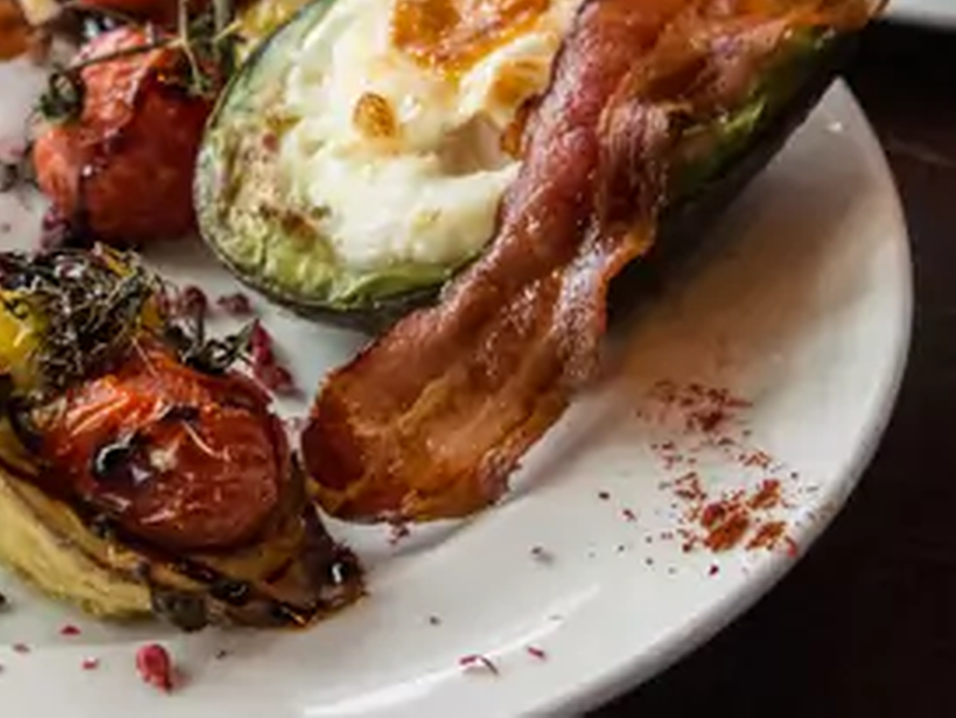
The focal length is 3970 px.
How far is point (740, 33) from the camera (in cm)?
62.2
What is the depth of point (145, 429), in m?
0.56
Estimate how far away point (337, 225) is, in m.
0.61
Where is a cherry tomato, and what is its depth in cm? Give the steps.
Location: (169, 453)
Endpoints: (57, 408), (278, 499)
Apparent size = sqrt((278 - 57)^2 + (499 - 408)^2) = 239 px
Actual size ≈ 3.3 cm
Distance from the camera = focal length * actual size / apparent size = 3970 * 3.3 / 239 = 54.8 cm
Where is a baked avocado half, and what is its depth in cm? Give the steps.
Location: (435, 120)
Endpoints: (197, 190), (849, 36)
Apparent size = sqrt((849 - 197)^2 + (190 - 36)^2) = 670 px
Actual size ≈ 10.4 cm
Distance from the camera = focal length * actual size / apparent size = 3970 * 10.4 / 670 = 61.6 cm
